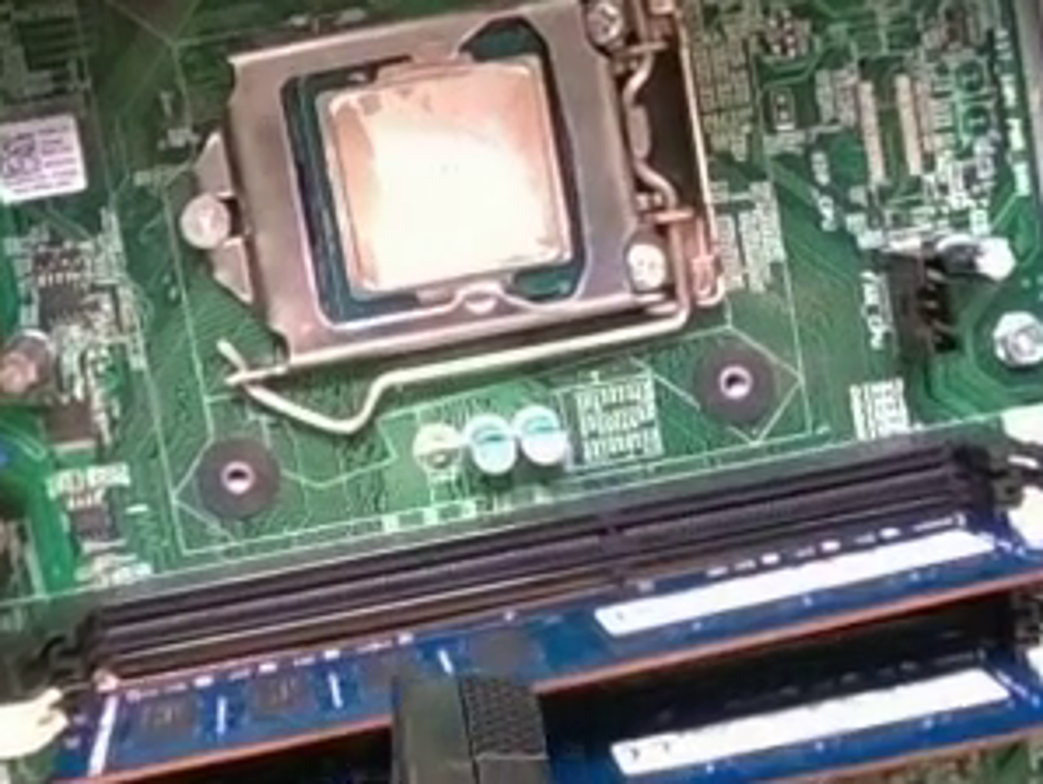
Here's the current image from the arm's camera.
Operator: What gripper opening do I need for the CPU socket seen at [467, 180]?
Robot: Approx. 1.8 in.
